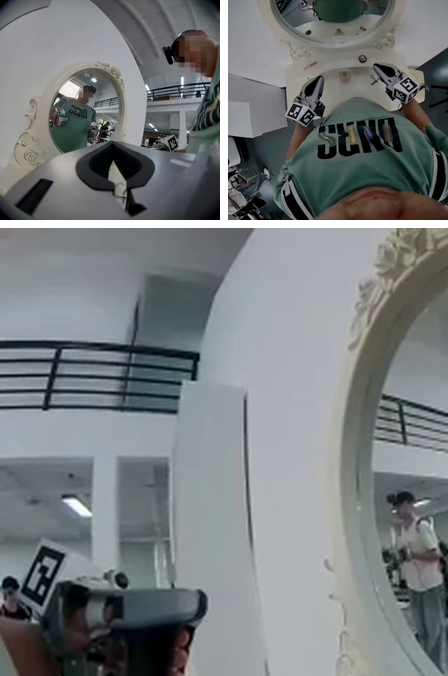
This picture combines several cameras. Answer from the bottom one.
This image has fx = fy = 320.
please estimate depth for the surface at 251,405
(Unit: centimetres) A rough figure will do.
That's 130 cm.
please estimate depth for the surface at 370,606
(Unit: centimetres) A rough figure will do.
That's 40 cm.
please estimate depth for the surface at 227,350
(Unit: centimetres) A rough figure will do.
That's 200 cm.
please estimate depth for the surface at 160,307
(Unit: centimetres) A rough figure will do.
That's 484 cm.
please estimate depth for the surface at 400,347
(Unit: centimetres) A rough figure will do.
That's 44 cm.
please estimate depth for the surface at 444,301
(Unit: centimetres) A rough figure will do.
That's 35 cm.
